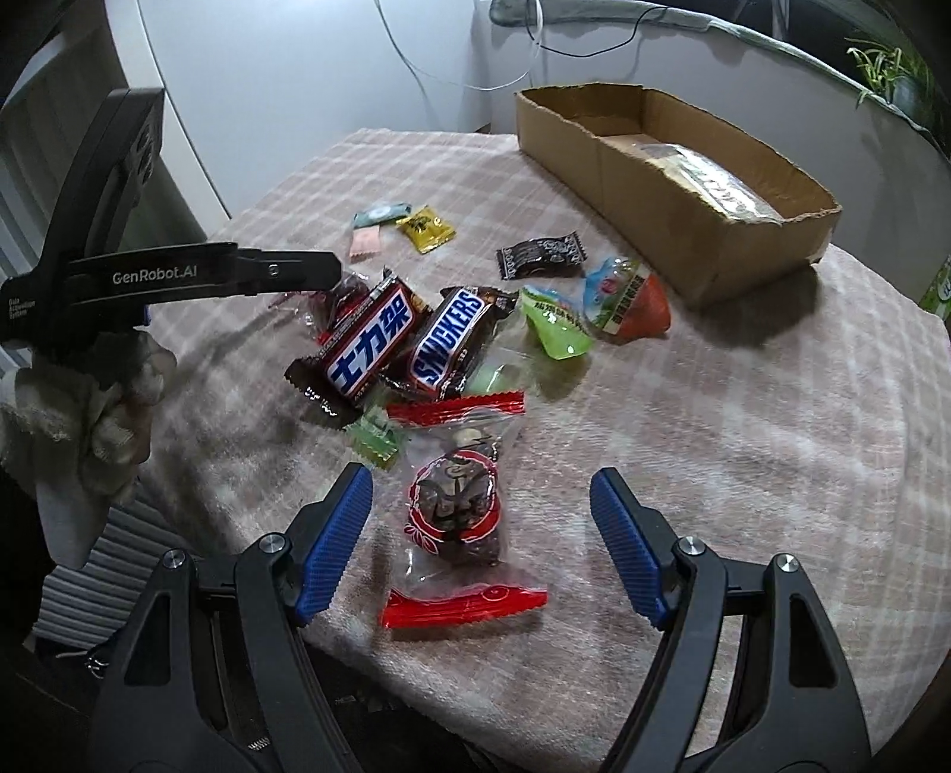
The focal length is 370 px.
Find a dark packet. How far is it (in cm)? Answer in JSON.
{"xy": [556, 256], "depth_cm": 20.2}
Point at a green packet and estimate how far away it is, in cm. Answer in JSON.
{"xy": [559, 328], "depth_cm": 15.4}
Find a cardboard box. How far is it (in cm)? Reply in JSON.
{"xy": [579, 132], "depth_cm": 19.7}
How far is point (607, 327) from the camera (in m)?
0.173
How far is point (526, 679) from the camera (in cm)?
9.6
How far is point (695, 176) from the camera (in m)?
0.188
